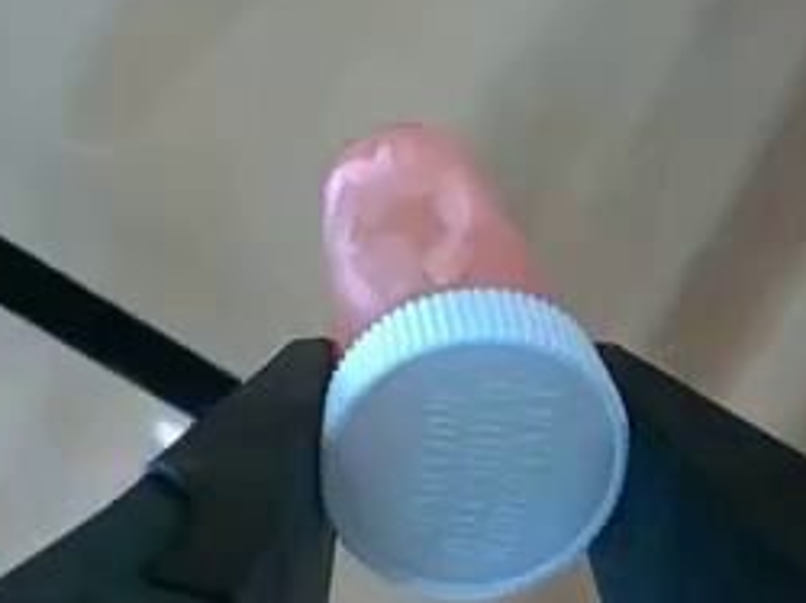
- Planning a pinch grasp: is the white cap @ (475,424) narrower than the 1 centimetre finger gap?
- No
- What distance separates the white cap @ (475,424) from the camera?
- 8.4 centimetres
